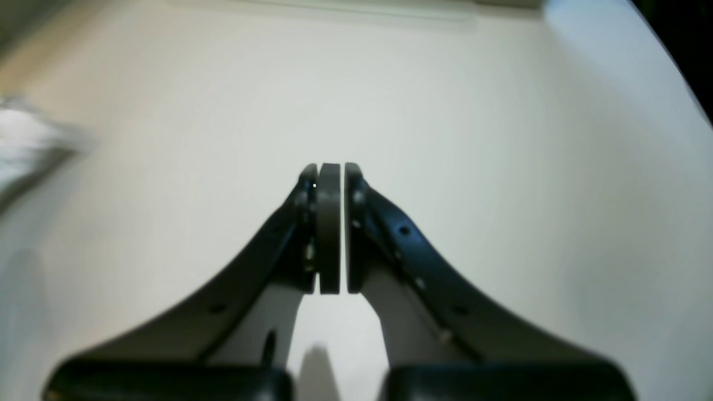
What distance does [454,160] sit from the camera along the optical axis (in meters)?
0.338

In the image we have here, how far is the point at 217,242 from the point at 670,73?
642 mm

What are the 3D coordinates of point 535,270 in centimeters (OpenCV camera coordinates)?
(15.8, 6.2, 26.9)

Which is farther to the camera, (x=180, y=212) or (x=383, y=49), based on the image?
(x=383, y=49)

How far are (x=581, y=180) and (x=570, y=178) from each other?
0.035 feet

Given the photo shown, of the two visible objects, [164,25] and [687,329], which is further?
[164,25]

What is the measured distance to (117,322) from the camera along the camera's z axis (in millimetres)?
236

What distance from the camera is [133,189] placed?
308 mm

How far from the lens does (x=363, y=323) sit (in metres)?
0.249

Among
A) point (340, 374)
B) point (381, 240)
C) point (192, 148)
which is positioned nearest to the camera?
point (381, 240)

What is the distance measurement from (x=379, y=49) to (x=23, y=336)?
49.1 cm

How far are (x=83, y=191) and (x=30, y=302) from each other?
0.111 m

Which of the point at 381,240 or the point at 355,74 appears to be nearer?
the point at 381,240

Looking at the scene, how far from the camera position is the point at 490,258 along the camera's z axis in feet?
0.905

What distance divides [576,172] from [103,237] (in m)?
0.476

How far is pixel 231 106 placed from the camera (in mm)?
380

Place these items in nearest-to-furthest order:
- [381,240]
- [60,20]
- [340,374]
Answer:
[381,240] < [340,374] < [60,20]

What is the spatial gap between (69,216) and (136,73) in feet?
0.738

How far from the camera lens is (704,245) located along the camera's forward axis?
0.282 meters

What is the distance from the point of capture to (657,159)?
34.1cm

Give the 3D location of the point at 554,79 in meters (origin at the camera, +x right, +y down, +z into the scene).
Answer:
(0.271, -0.166, 0.417)

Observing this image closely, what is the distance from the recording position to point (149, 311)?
0.794 ft

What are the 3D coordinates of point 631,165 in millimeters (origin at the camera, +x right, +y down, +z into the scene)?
(304, -40, 335)
